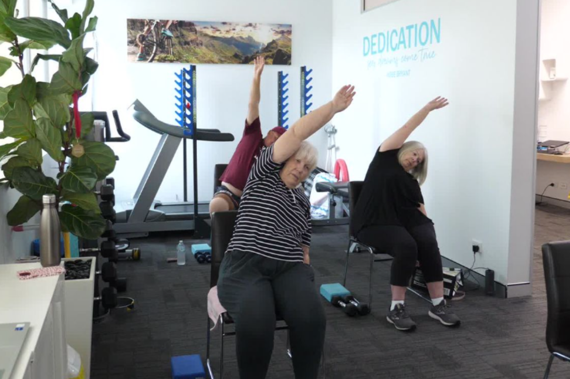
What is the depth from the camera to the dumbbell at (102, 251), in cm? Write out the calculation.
Edge pixels: (79, 249), (118, 255)
Actual size across the line of sight ≈ 22.5 cm
Apparent size = √((118 − 79)² + (255 − 249)²) = 39 px
Focal length ≈ 590 px
Distance = focal length × actual size ÷ apparent size = 590 × 22.5 ÷ 39 = 340.4 cm
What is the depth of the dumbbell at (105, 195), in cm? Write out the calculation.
Edge pixels: (111, 184), (111, 205)
Actual size across the line of sight ≈ 12.0 cm
Apparent size = 205 − 184 = 21 px
Distance = focal length × actual size ÷ apparent size = 590 × 12.0 ÷ 21 = 337.1 cm
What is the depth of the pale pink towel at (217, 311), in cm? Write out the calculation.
Edge pixels: (211, 287), (217, 325)
Actual size across the line of sight ≈ 15.9 cm
Apparent size = √((217 − 211)² + (325 − 287)²) = 38 px
Distance = focal length × actual size ÷ apparent size = 590 × 15.9 ÷ 38 = 246.9 cm
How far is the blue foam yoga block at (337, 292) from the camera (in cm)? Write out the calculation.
Edge pixels: (320, 293), (351, 293)
Actual size across the line of sight ≈ 19.8 cm
Apparent size = 351 − 320 = 31 px
Distance = focal length × actual size ÷ apparent size = 590 × 19.8 ÷ 31 = 376.8 cm
